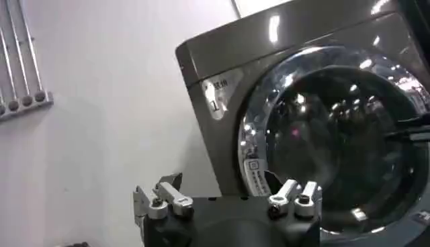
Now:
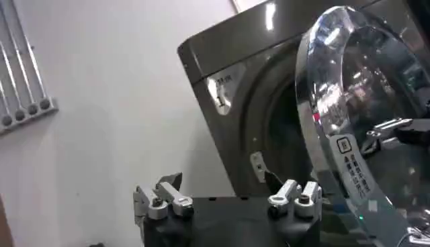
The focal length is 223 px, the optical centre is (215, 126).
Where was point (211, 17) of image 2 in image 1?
[215, 22]
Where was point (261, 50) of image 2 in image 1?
[262, 56]
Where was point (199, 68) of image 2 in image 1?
[195, 70]
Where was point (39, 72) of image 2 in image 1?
[38, 64]
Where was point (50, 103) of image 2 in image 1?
[46, 95]
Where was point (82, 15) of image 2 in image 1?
[86, 10]
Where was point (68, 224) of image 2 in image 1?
[53, 221]
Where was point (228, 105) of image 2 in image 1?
[223, 110]
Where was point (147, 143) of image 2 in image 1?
[141, 143]
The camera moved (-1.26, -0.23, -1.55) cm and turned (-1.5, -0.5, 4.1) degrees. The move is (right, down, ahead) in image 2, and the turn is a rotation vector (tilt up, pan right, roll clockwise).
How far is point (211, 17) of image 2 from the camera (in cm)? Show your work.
Match in image 1: (215, 22)
Lens distortion: small
Without the rotation = (215, 22) rotated by (1.5, 0.5, -4.1) degrees = (209, 15)
Shift in x = 209 − 211 = -2 px, too small to triangulate
Depth by eye ≈ 150.8 cm
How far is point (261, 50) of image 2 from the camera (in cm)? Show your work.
Match in image 1: (262, 56)
Lens distortion: small
Without the rotation = (262, 56) rotated by (1.5, 0.5, -4.1) degrees = (259, 46)
Shift in y = 46 − 50 = -4 px, too small to triangulate
Depth by eye ≈ 63.9 cm
